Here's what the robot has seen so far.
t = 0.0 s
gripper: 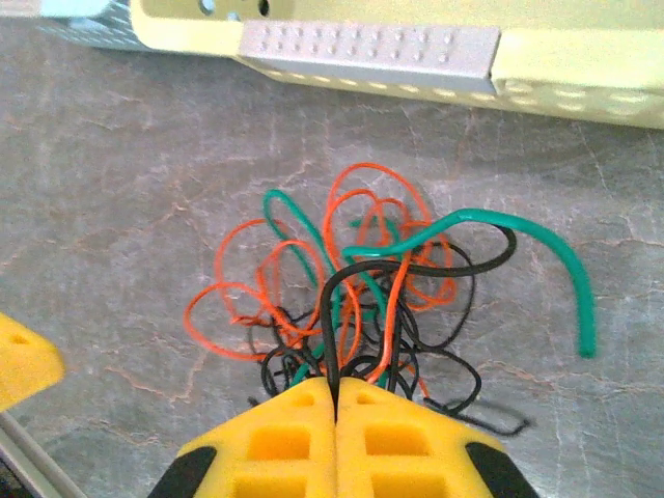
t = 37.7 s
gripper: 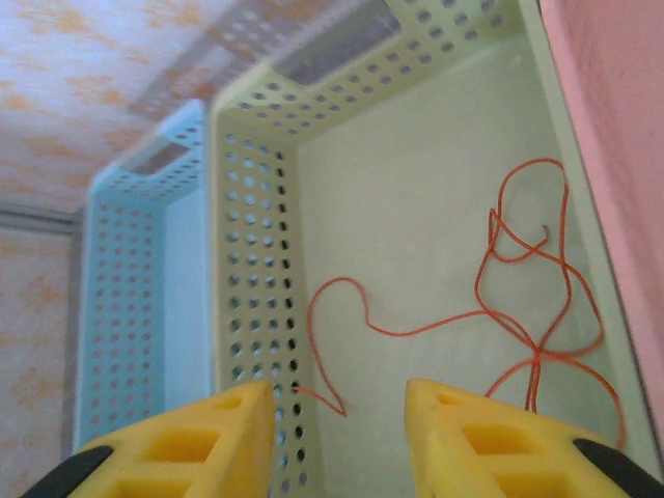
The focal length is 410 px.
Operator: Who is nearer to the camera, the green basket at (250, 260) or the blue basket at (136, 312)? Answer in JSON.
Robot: {"answer": "green basket"}
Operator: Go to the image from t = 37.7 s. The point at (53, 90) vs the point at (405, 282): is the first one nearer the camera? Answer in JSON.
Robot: {"answer": false}
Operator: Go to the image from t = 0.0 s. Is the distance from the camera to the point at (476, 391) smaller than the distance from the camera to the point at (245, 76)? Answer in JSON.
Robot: {"answer": true}
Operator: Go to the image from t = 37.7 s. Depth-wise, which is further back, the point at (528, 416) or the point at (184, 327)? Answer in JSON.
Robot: {"answer": "point at (184, 327)"}
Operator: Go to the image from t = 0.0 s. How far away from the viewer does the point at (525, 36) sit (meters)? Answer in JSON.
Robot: {"answer_m": 0.084}
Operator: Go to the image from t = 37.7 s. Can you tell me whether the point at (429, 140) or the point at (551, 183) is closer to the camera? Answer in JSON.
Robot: {"answer": "point at (551, 183)"}
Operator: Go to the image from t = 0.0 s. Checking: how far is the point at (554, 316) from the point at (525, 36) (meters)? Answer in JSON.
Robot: {"answer_m": 0.108}
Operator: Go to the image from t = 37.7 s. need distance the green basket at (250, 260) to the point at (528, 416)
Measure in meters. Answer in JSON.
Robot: {"answer_m": 0.241}
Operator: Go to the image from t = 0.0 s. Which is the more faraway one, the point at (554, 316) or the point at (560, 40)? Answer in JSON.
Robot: {"answer": "point at (554, 316)"}
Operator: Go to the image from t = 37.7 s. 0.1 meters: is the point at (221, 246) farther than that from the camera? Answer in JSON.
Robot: {"answer": true}
